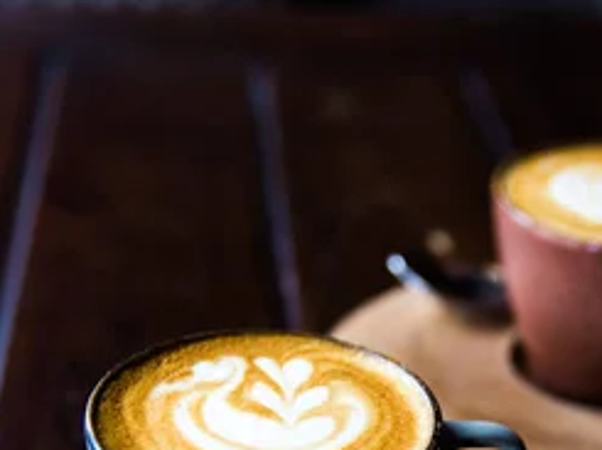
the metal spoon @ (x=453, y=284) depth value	84 cm.
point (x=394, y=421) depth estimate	64 cm.
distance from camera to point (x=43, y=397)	77 cm.
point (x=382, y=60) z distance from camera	110 cm.
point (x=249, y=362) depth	66 cm.
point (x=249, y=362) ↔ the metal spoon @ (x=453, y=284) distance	19 cm.
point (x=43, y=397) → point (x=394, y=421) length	17 cm.
